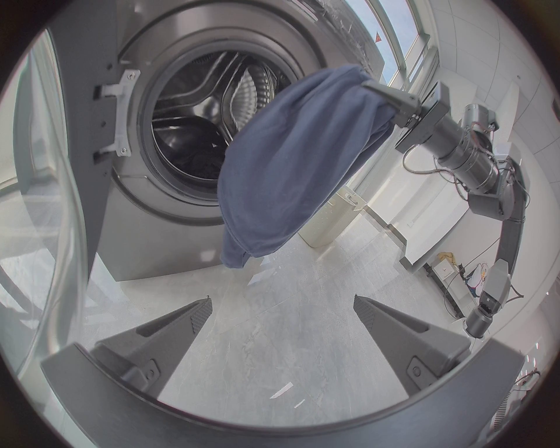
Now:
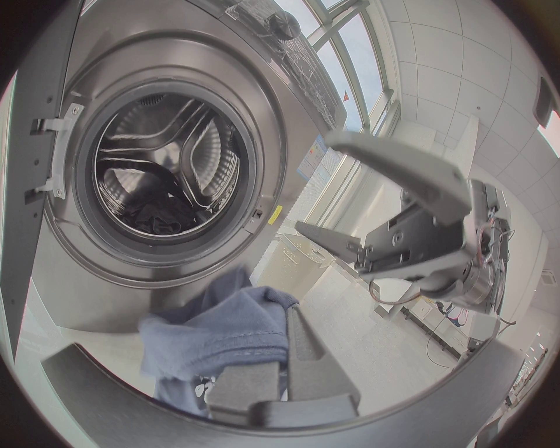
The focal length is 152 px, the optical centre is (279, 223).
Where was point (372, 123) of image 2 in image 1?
[408, 67]
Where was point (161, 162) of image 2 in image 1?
[202, 115]
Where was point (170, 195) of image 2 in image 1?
[214, 145]
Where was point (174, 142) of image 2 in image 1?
[212, 95]
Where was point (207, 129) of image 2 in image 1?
[243, 78]
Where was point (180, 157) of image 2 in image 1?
[220, 108]
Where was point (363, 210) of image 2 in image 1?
[398, 159]
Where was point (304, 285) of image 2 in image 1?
[338, 226]
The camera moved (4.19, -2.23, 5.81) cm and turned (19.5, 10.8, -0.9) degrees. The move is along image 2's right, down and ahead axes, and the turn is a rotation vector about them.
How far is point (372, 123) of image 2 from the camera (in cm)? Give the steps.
Match in image 1: (408, 67)
Lens distortion: too large to triangulate
Estimated depth ≈ 176.3 cm
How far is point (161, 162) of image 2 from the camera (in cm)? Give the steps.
Match in image 1: (202, 115)
Lens distortion: too large to triangulate
Estimated depth ≈ 37.0 cm
